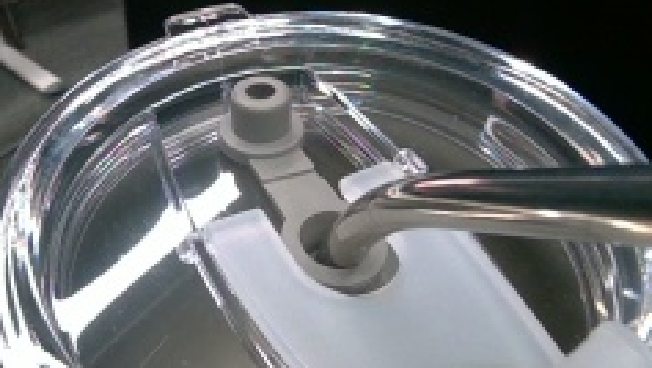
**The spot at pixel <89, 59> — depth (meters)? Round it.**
1.87 meters

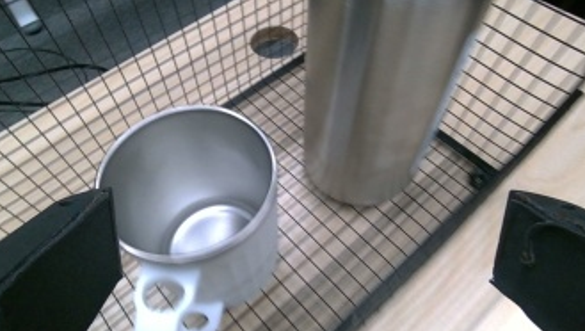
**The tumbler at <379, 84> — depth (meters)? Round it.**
0.19 meters

